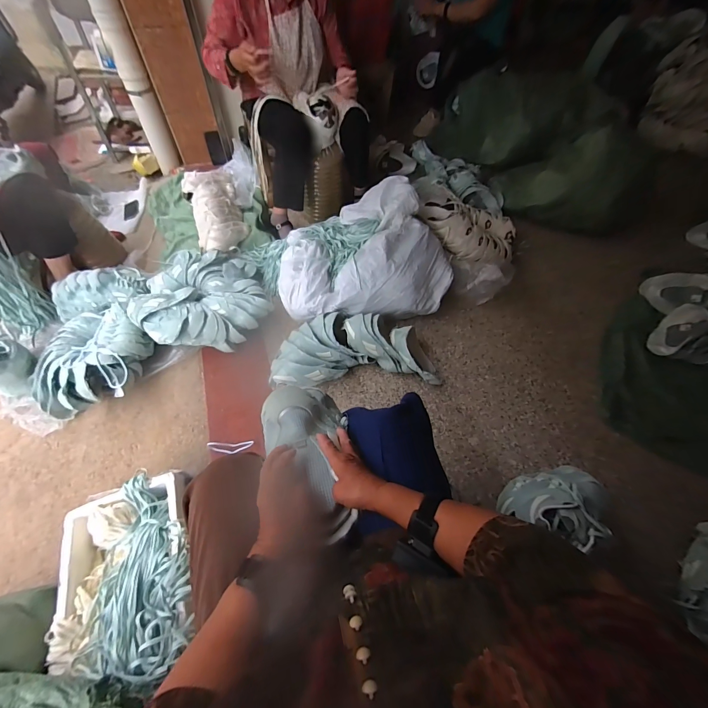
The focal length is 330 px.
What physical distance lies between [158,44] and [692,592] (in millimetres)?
2599

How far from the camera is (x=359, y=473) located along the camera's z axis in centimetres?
47.3

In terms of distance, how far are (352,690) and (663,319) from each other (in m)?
1.654

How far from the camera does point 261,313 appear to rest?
3.624 ft

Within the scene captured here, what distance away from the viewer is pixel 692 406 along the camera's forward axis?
3.520 ft

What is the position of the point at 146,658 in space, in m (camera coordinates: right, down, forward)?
(-0.375, 0.548, 0.589)

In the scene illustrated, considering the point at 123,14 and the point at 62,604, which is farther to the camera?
the point at 123,14

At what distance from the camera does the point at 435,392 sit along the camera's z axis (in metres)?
1.078

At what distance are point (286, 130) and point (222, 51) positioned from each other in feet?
1.010

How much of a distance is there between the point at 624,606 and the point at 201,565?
479 millimetres

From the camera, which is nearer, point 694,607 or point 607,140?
point 694,607

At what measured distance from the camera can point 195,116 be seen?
165.2 centimetres

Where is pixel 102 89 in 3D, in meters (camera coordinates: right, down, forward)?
(-1.521, -1.601, 1.974)

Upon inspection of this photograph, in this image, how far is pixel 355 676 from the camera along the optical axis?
9.14 inches

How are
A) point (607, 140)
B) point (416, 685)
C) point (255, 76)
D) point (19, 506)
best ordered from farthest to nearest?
point (607, 140)
point (255, 76)
point (19, 506)
point (416, 685)

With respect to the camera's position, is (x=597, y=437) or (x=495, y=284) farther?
(x=495, y=284)

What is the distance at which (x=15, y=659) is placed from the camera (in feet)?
1.995

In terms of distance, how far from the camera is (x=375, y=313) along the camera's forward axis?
43.91 inches

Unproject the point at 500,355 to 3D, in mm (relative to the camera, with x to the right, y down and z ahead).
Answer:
(529, 4, 1183)

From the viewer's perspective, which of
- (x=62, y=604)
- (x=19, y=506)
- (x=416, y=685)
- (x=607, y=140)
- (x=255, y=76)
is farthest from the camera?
(x=607, y=140)

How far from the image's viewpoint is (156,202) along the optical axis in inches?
63.67

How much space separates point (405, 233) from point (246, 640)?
1105 mm

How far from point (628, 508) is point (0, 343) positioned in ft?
6.148
